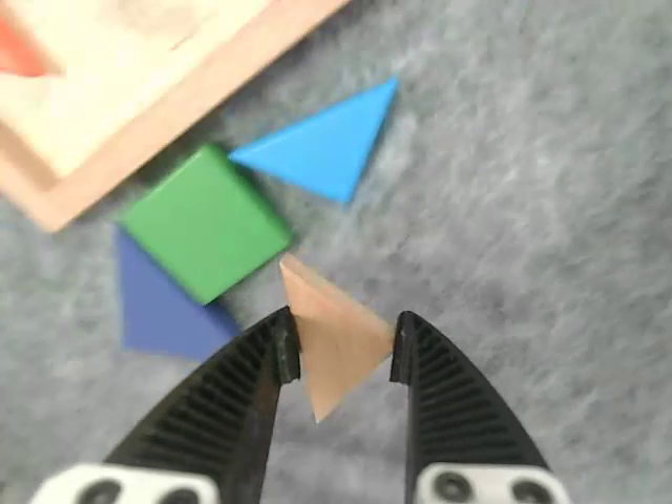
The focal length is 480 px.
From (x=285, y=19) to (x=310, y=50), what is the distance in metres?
0.013

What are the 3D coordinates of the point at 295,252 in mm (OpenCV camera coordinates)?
(-11, 2, 155)

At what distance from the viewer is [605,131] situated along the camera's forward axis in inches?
5.24

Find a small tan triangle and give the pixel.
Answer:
(328, 370)

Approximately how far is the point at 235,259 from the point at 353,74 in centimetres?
6.4

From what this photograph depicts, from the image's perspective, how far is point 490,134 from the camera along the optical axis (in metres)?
0.135

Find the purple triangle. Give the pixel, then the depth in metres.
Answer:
(159, 305), 0.156 metres

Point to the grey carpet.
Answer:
(546, 158)

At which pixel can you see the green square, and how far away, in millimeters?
(205,223), 142 millimeters

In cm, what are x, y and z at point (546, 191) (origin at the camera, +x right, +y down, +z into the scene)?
(6.4, -1.6, 14.2)

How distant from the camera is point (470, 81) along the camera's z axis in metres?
0.128

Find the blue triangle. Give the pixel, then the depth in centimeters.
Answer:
(320, 152), 13.1 centimeters

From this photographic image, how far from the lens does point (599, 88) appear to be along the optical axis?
0.419 ft

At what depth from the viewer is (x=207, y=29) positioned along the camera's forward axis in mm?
124

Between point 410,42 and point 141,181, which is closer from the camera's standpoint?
point 410,42

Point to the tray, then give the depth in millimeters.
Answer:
(184, 100), 125 millimeters

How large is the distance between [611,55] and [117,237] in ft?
0.484

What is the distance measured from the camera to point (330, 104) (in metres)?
0.133

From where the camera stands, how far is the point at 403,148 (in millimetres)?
137

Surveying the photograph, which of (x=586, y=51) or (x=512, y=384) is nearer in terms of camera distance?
(x=586, y=51)

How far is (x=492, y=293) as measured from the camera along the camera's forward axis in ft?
0.521
